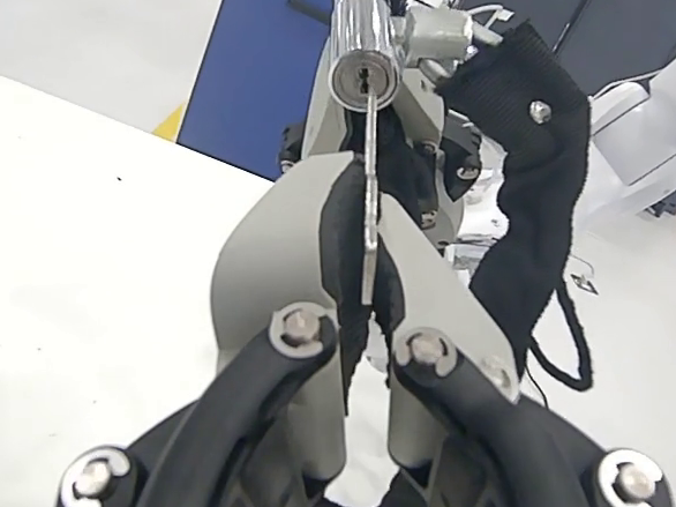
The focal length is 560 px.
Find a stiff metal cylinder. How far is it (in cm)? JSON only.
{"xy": [362, 37], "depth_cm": 15.0}
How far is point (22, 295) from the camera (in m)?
0.392
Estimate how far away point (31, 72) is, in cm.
208.0
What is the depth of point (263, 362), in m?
0.085
